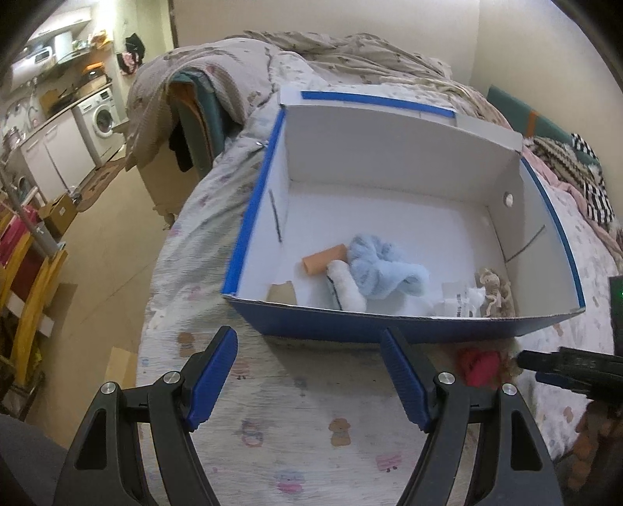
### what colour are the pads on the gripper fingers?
Blue

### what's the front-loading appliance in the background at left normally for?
Washing clothes

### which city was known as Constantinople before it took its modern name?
Istanbul was formerly known as Constantinople.

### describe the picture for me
Two black grippers with blue pads face an open white box with blue edges holding a few small items, set on a patterned cloth, with a kitchen area in the background at left.

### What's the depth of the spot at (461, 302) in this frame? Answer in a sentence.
It's roughly 20.9 centimetres from the lens.

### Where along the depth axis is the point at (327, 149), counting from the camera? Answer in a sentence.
That's 27.3 centimetres.

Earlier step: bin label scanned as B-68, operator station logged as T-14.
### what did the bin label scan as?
B-68

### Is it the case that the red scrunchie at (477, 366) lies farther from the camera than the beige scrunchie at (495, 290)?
No

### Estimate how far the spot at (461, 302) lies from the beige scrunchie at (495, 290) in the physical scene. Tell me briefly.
roughly 6.2 centimetres

